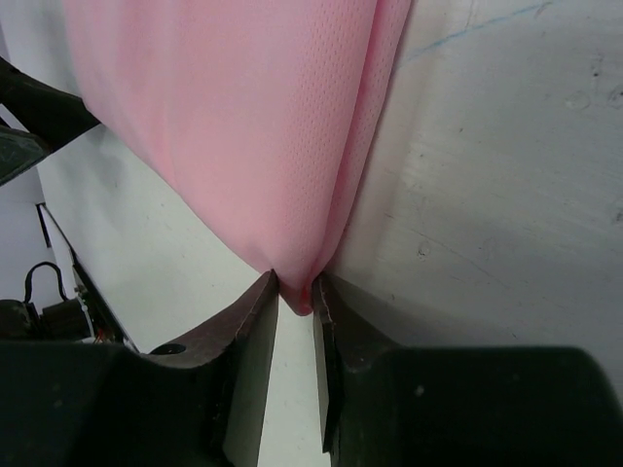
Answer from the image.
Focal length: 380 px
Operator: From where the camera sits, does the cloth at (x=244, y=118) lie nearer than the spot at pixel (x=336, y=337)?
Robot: No
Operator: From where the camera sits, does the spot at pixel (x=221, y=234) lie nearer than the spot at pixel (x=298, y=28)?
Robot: No
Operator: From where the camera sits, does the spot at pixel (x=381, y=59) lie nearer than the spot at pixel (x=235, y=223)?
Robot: Yes
